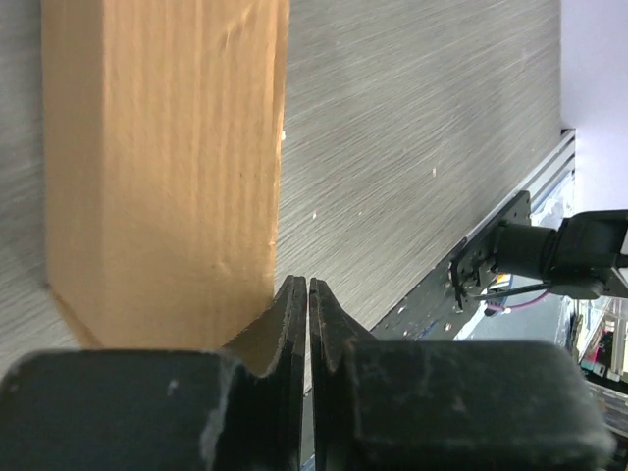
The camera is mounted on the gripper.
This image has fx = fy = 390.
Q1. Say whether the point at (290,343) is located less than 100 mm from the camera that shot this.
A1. yes

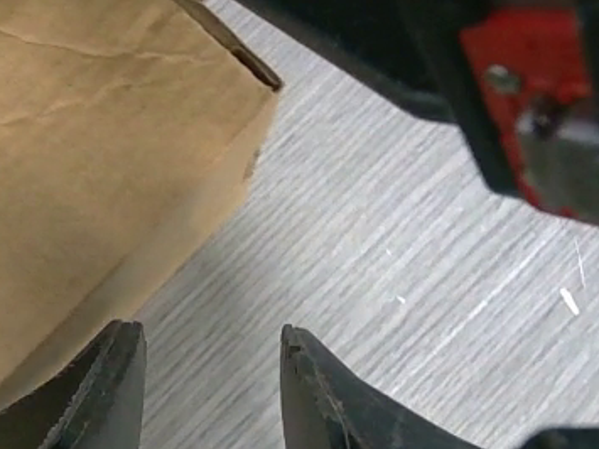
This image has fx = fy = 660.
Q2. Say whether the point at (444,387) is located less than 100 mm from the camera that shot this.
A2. no

